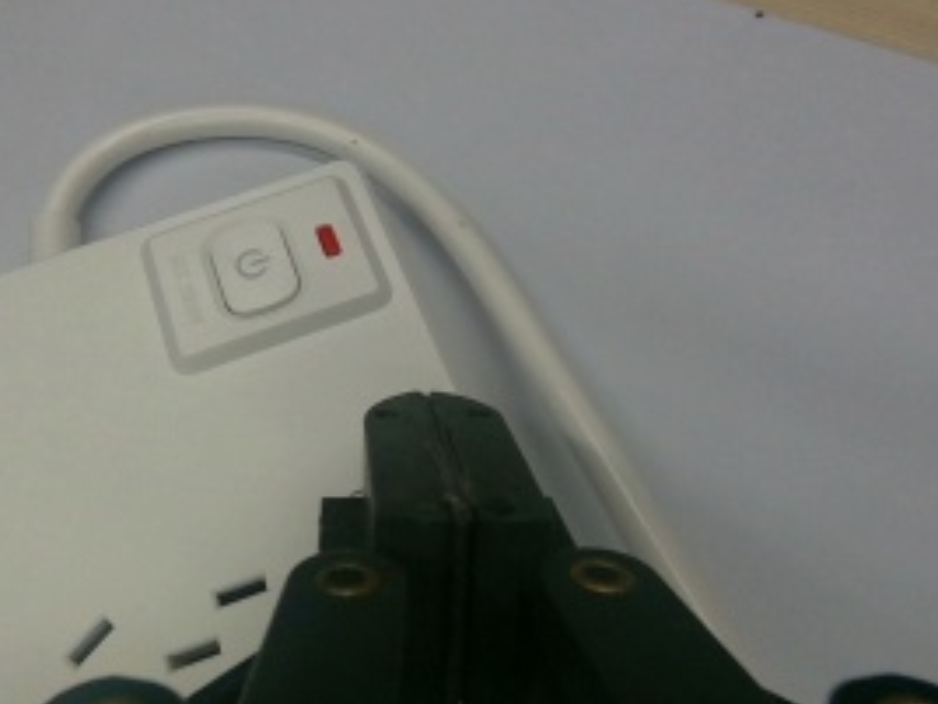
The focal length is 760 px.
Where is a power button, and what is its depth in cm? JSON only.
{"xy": [250, 246], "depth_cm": 13.1}
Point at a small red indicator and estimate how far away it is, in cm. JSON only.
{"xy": [327, 232], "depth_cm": 13.2}
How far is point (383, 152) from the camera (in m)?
0.164
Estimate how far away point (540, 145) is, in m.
0.169
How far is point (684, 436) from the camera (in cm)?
14.1
